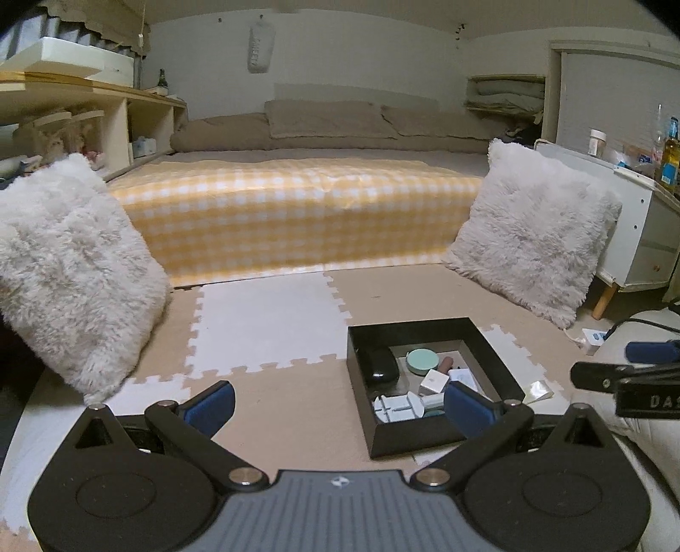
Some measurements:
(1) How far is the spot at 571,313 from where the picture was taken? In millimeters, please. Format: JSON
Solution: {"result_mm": 571}
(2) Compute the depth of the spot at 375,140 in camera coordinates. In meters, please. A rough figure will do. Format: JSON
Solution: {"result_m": 1.59}
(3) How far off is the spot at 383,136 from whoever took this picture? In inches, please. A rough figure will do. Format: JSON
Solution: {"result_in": 63}
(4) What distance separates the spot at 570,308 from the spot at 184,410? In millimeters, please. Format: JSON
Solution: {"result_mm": 742}
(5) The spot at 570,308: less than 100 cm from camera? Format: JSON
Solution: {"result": true}
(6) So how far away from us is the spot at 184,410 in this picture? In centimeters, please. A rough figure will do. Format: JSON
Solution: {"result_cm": 10}
